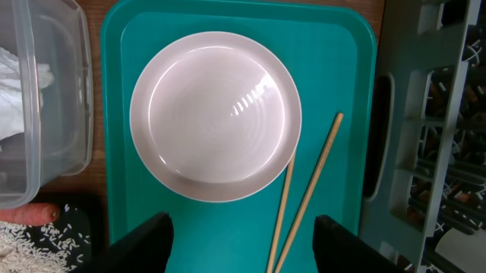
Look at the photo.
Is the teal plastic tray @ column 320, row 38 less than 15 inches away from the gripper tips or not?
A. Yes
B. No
A
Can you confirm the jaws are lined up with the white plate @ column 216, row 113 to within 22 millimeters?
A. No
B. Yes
A
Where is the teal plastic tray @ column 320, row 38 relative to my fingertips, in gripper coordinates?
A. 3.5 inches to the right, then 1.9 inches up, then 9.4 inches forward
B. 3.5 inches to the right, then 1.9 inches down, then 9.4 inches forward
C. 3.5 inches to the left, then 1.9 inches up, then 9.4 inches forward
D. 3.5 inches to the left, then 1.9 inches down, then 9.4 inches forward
A
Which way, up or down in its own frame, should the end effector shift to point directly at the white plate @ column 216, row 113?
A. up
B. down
B
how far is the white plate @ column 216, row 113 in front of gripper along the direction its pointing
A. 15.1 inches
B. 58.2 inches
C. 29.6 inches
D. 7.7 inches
D
